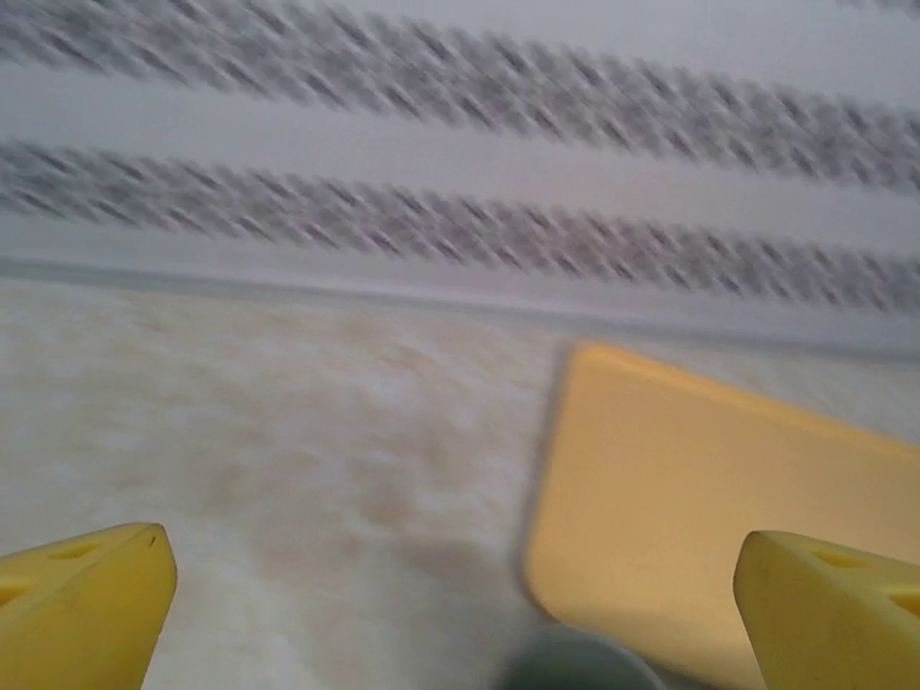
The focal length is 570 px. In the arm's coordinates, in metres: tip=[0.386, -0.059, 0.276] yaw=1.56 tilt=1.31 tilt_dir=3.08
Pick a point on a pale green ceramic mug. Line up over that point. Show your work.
Pale green ceramic mug: at (564, 657)
Going straight down, the gripper lands: below the picture
Gap right in the picture: about 0.079 m
Gap up in the picture: about 0.047 m
Picture right, in the arm's axes = (cos(yaw), sin(yaw)) = (cos(1.56), sin(1.56)) = (0.011, 1.000)
Picture up, in the arm's axes = (-sin(yaw), cos(yaw)) = (-1.000, 0.011)
Move = gap right * picture right + gap up * picture up = 0.079 * (0.011, 1.000) + 0.047 * (-1.000, 0.011) = (-0.046, 0.080) m
Target = tip + move = (0.386, -0.059) + (-0.046, 0.080) = (0.340, 0.021) m
Distance to move = sqrt((-0.046)^2 + 0.080^2) = 0.092 m
Lined up before the move (within 0.02 m)? 0.092 >= 0.02, so no
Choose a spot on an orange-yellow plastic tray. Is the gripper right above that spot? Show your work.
Orange-yellow plastic tray: at (672, 463)
Going straight down, the gripper lands: below the picture
Gap right in the picture: about 0.227 m
Gap up in the picture: about 0.236 m
Picture right, in the arm's axes = (cos(yaw), sin(yaw)) = (cos(1.56), sin(1.56)) = (0.011, 1.000)
Picture up, in the arm's axes = (-sin(yaw), cos(yaw)) = (-1.000, 0.011)
Move = gap right * picture right + gap up * picture up = 0.227 * (0.011, 1.000) + 0.236 * (-1.000, 0.011) = (-0.234, 0.230) m
Target = tip + move = (0.386, -0.059) + (-0.234, 0.230) = (0.152, 0.171) m
Distance to move = sqrt((-0.234)^2 + 0.230^2) = 0.328 m
Lined up (within 0.02 m)? 0.328 >= 0.02, so no
